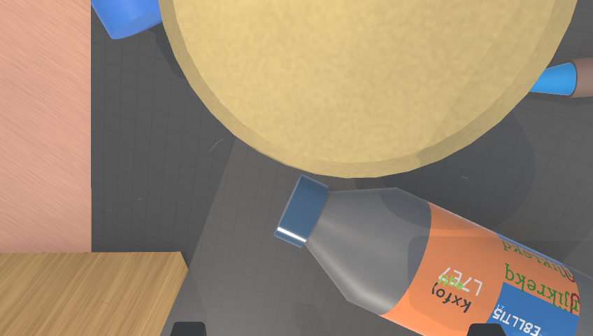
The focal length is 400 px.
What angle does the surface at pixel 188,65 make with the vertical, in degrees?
Approx. 45°.

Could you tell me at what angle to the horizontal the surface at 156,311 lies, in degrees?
Approx. 90°.

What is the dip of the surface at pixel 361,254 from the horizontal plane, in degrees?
Approx. 32°.

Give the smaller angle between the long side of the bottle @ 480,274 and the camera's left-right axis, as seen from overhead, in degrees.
Approx. 23°.

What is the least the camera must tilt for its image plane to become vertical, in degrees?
Approx. 66°.

